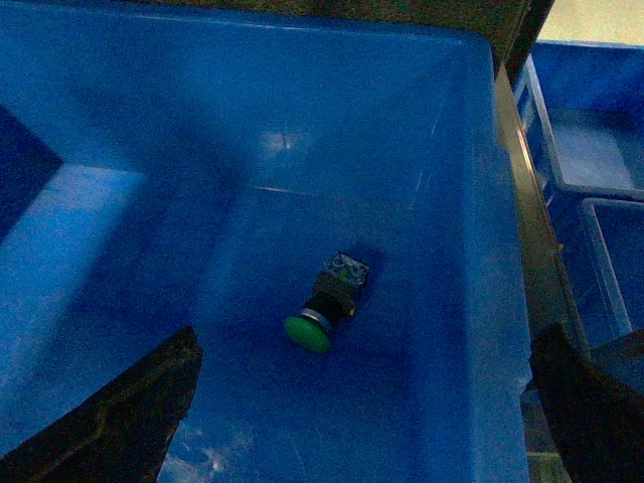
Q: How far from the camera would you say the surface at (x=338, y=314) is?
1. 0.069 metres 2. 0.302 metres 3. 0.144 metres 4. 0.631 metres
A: 2
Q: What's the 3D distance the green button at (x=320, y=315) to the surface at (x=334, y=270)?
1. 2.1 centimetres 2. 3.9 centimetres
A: 2
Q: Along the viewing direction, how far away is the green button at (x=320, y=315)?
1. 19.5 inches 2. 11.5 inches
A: 2
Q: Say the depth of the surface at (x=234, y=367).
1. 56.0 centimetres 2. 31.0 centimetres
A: 2
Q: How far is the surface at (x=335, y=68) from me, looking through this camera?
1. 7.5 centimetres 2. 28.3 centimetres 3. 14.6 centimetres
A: 2
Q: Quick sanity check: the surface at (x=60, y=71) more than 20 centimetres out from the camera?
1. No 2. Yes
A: 2
